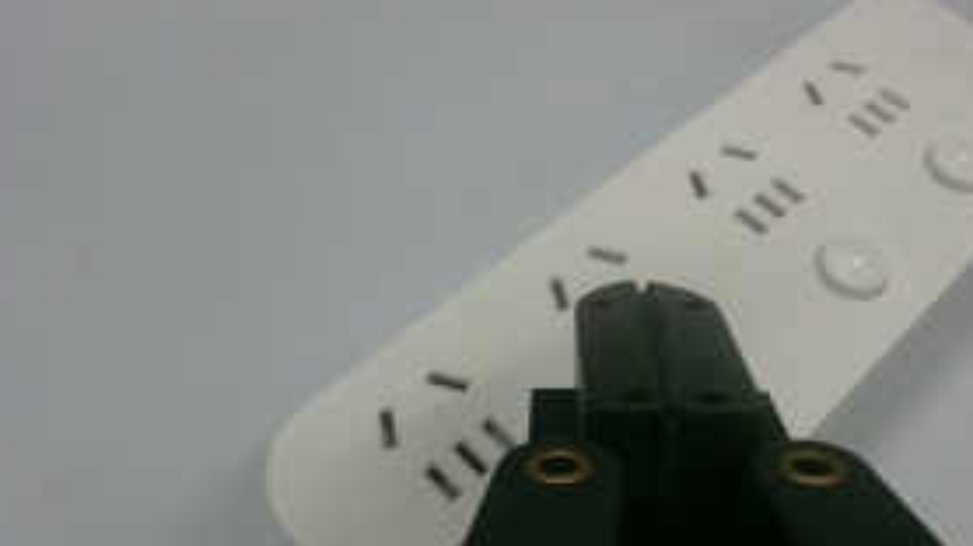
[request] Please work out how wide the round white button near (852, 264) is. [centimetres] Reply in plain English.
[reply] That'd be about 1.5 cm.
